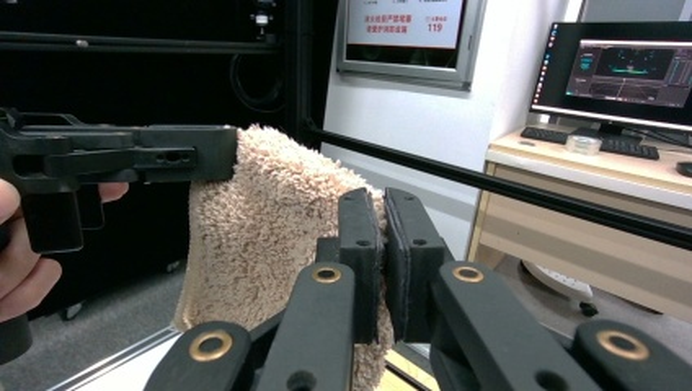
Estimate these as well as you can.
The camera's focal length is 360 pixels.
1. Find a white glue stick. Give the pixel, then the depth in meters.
no white glue stick in this image
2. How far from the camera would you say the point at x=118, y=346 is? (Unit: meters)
1.31
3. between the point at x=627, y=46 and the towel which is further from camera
point at x=627, y=46
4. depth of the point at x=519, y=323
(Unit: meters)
0.06
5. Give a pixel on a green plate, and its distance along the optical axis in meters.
no green plate in this image
